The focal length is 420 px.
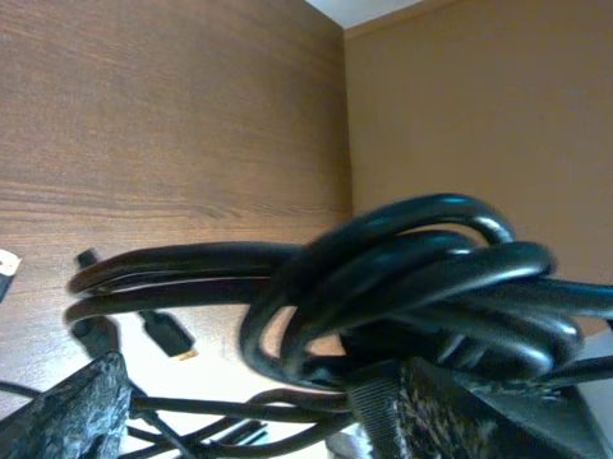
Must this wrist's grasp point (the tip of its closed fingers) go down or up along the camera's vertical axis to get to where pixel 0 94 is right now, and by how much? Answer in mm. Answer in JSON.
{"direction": "up", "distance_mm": 160}

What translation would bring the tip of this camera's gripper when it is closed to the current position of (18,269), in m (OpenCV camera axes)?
(-0.262, 0.004, 0.272)

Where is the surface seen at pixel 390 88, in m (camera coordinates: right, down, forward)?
(0.176, -0.301, 0.900)

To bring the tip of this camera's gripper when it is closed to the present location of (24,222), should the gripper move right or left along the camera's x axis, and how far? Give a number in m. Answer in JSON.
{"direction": "left", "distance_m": 0.261}

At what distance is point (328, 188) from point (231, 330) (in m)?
0.377

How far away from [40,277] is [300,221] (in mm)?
461

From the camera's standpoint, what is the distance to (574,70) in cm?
72.5

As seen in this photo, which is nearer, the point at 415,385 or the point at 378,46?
the point at 415,385

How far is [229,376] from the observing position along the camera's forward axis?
0.597m

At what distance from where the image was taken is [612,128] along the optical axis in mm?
697

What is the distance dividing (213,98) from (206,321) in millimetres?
319

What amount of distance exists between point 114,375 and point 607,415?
13.3cm

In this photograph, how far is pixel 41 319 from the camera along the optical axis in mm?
383

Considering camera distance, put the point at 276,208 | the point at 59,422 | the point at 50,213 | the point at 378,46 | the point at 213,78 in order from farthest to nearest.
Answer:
the point at 378,46, the point at 276,208, the point at 213,78, the point at 50,213, the point at 59,422

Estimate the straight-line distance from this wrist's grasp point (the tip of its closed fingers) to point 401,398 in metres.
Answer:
0.032

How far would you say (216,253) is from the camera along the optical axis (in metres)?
0.103

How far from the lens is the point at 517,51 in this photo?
770 millimetres

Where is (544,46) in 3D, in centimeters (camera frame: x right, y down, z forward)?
(40.9, -31.7, 74.8)

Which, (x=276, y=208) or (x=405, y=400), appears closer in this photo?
(x=405, y=400)

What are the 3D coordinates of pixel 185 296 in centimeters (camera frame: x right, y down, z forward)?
(-3.1, 1.7, 10.5)

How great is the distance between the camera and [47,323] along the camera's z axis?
15.24 inches

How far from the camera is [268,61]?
0.705 metres

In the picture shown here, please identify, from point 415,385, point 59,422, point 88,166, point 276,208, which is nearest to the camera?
point 59,422

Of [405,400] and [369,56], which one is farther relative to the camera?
[369,56]

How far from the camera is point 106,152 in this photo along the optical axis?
0.447 metres

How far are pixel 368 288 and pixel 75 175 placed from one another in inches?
16.66

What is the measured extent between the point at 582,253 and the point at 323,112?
521mm
